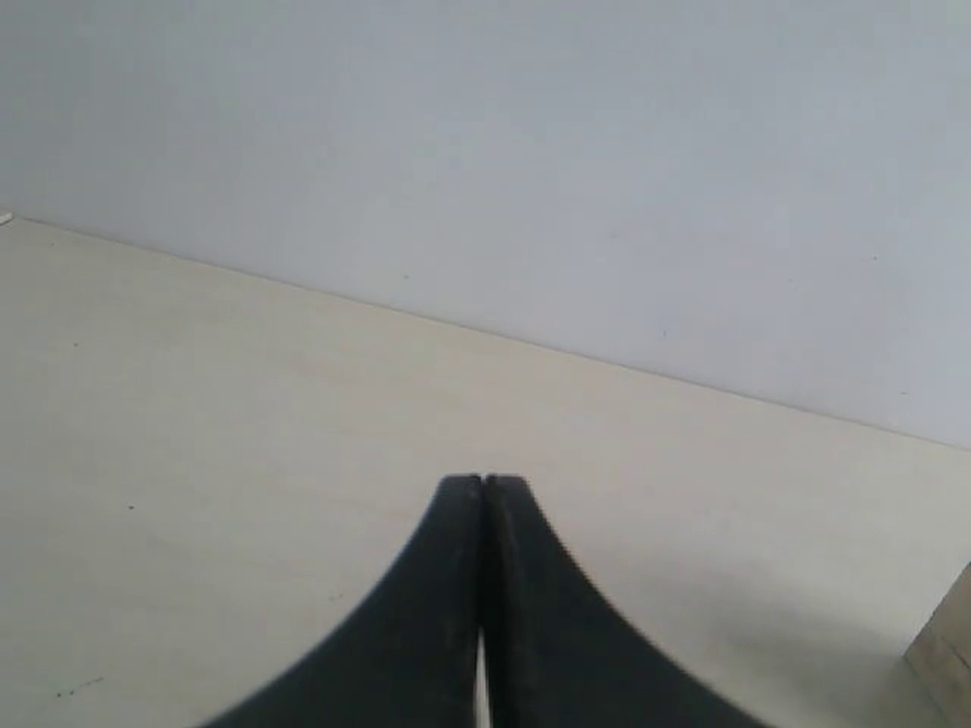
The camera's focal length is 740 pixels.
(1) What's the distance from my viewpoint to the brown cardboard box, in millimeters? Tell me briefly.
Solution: Close to 433mm.
